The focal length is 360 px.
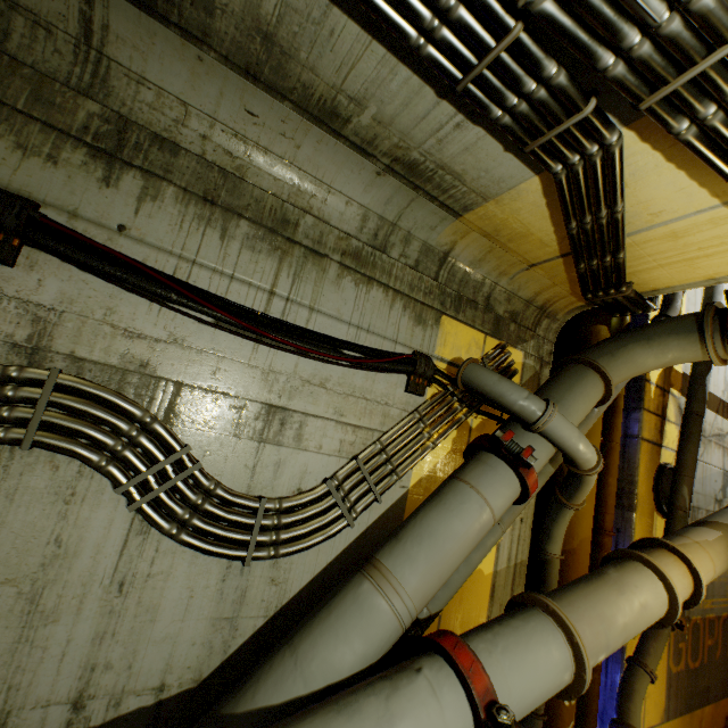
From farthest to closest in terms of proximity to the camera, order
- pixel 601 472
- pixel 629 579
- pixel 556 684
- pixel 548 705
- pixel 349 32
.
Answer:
pixel 601 472 > pixel 548 705 > pixel 629 579 > pixel 556 684 > pixel 349 32

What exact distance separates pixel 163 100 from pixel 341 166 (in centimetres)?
126

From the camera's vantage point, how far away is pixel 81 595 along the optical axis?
6.95ft

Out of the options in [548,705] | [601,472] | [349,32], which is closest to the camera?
[349,32]

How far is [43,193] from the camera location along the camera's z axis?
213 centimetres

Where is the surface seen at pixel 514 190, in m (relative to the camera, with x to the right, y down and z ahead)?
(1.16, -1.33, 2.79)

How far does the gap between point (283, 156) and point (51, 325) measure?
76.3 inches

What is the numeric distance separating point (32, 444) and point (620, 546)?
6.98 m

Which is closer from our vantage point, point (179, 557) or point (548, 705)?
point (179, 557)

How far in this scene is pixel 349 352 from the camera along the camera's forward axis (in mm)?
3109

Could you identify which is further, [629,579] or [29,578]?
[629,579]

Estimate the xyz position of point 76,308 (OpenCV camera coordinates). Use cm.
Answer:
(-172, -33, 218)

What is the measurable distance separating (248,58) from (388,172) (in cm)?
118

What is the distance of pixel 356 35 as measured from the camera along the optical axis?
1.96 m

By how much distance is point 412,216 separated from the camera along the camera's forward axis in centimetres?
328

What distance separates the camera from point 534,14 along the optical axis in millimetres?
1574

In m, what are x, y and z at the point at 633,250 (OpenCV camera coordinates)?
(2.34, -0.99, 3.17)

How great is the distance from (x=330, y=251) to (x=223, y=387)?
1.41 m

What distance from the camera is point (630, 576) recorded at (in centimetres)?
317

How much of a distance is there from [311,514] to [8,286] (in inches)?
92.6

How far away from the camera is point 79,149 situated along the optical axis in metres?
2.23

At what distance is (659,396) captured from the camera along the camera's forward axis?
601 centimetres

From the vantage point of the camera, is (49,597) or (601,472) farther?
(601,472)
